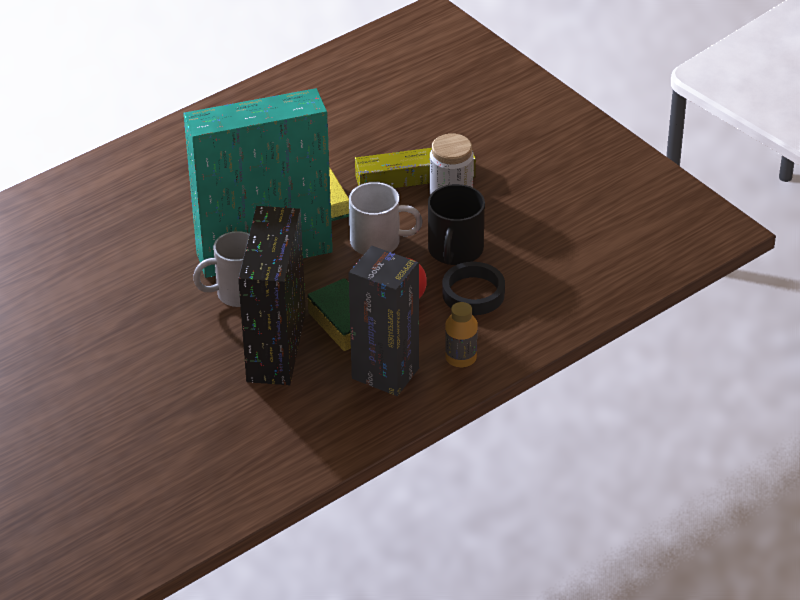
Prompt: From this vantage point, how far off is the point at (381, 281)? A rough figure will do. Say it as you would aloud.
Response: three hundred six centimetres

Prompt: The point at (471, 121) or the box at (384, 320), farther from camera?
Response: the point at (471, 121)

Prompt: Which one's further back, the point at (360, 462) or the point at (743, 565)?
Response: the point at (743, 565)

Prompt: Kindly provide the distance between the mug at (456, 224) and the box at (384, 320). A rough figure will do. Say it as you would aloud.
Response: thirty centimetres

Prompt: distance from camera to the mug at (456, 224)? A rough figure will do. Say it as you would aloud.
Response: three hundred thirty-four centimetres

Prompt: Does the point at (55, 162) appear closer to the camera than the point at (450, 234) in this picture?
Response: no

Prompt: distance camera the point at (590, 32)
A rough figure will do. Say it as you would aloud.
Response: four hundred ninety-eight centimetres

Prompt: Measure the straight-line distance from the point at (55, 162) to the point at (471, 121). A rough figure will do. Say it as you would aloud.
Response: one hundred thirty-one centimetres

